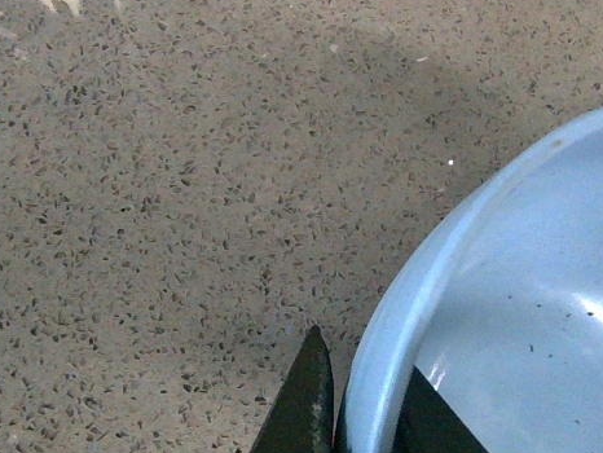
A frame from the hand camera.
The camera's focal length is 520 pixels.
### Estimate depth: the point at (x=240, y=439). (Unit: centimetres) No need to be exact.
15 centimetres from the camera.

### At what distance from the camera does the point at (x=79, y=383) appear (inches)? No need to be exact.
It's 6 inches away.

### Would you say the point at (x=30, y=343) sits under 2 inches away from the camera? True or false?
False.

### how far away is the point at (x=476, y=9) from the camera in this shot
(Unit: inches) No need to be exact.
8 inches, roughly.

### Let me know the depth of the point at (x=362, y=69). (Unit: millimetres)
Depth: 191 millimetres.

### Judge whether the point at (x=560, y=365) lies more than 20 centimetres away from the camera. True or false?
False.

